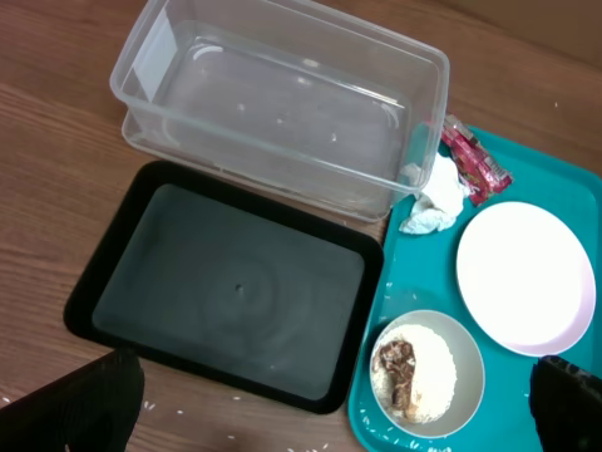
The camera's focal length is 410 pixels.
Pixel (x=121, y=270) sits 43.1 centimetres from the camera.
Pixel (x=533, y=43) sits 60.9 centimetres from the camera.
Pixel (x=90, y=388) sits 7.9 centimetres from the camera.
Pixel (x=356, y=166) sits 49.8 centimetres from the camera.
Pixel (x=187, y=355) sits 41.3 centimetres from the camera.
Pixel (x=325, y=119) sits 51.2 centimetres from the camera.
